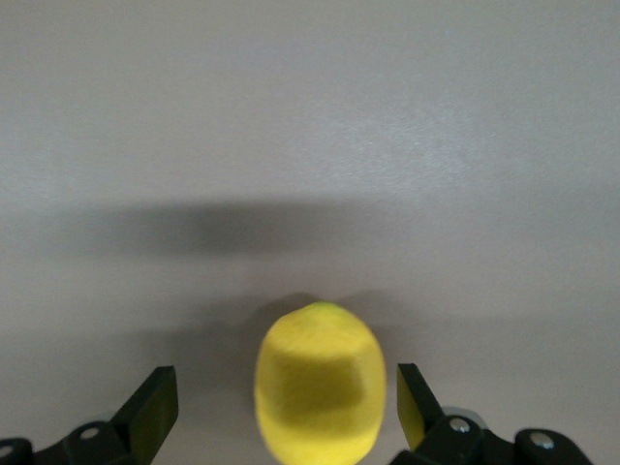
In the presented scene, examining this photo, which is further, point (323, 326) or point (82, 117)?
point (82, 117)

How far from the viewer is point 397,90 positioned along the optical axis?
195 millimetres

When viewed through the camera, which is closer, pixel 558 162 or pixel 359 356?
pixel 359 356

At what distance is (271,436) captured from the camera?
0.17 meters

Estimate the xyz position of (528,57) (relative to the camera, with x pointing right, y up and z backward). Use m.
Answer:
(0.112, 0.091, -0.192)

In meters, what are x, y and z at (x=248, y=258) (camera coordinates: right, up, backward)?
(-0.035, -0.013, -0.209)

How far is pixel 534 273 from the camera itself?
0.674ft

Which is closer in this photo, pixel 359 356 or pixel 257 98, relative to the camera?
pixel 359 356

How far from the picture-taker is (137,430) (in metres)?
0.12

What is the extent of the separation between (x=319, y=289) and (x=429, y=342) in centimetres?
7.0

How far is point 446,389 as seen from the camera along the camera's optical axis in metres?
0.21

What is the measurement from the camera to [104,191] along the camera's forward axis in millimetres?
206

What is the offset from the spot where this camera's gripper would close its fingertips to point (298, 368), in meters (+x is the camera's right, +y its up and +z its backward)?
(0.005, 0.000, -0.003)

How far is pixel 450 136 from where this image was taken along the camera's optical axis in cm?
19.8

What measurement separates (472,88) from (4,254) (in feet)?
0.90

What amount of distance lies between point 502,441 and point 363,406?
0.07 meters

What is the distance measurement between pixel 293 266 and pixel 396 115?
9.8 cm

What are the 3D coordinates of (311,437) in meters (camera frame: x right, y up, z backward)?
(0.000, -0.089, -0.162)

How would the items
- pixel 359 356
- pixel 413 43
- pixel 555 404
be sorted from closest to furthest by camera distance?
pixel 359 356 → pixel 413 43 → pixel 555 404

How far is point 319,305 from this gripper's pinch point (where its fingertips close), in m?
0.04

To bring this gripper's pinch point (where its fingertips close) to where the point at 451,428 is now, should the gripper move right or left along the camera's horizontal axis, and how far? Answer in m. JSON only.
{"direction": "right", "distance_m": 0.049}

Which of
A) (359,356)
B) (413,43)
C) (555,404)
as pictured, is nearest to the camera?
(359,356)

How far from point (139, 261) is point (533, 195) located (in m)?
0.22

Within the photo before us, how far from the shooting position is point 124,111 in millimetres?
201

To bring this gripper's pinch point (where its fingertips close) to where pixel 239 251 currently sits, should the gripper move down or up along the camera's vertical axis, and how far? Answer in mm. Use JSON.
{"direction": "up", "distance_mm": 50}

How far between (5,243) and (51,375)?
0.268ft

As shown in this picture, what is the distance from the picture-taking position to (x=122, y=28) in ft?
0.64
